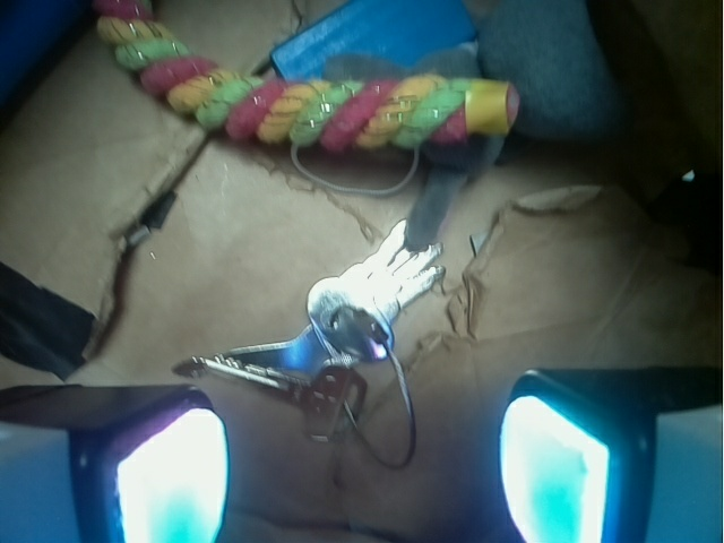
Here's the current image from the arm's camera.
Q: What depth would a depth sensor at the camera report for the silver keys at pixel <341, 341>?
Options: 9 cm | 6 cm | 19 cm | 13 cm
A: 13 cm
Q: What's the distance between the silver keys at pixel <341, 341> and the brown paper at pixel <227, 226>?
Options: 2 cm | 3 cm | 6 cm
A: 6 cm
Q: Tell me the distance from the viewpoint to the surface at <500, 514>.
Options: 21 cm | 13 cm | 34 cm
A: 13 cm
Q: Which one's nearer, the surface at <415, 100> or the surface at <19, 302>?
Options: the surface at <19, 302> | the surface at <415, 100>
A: the surface at <415, 100>
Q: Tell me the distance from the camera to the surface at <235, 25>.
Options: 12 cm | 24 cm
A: 12 cm
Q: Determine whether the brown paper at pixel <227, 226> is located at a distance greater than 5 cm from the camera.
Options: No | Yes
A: Yes
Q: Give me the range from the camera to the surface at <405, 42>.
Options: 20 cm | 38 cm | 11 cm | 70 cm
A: 11 cm
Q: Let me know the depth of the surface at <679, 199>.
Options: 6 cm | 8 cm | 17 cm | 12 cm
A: 12 cm
